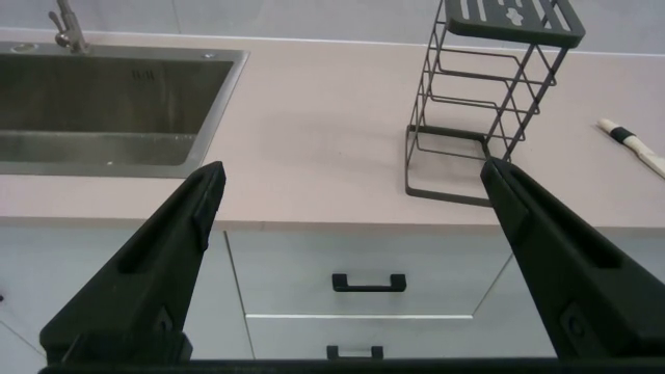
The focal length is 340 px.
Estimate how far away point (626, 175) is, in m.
0.457
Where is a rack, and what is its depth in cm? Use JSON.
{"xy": [536, 22], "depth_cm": 28.9}
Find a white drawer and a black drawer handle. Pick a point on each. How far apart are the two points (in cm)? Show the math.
White drawer: at (287, 263), depth ≈ 42.7 cm
Black drawer handle: at (398, 278), depth ≈ 45.7 cm
Offset across the image ≈ 14.9 cm
Depth offset = 45.7 − 42.7 = 3.0 cm
Distance = √(offset across the image² + depth offset²) = √(14.9² + 3.0²) = 15.2 cm
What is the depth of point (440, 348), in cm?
63.7
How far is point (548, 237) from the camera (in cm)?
9.3
